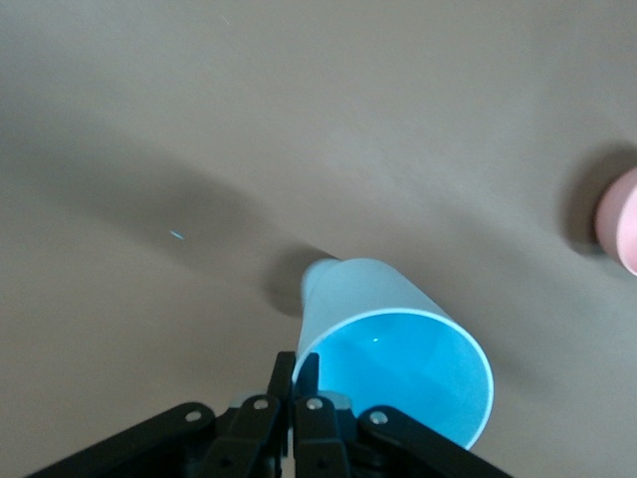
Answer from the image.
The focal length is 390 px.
Question: distance from camera to the held cup at pixel (398,350)? (Unit: centimetres)
Answer: The camera is 20.9 cm from the held cup at pixel (398,350).

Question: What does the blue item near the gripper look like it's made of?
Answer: Smooth plastic, by the look of it

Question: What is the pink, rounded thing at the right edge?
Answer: It looks like a cup

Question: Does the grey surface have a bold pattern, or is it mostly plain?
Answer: It is mostly plain, with soft shadows and a tiny light-blue mark on it.

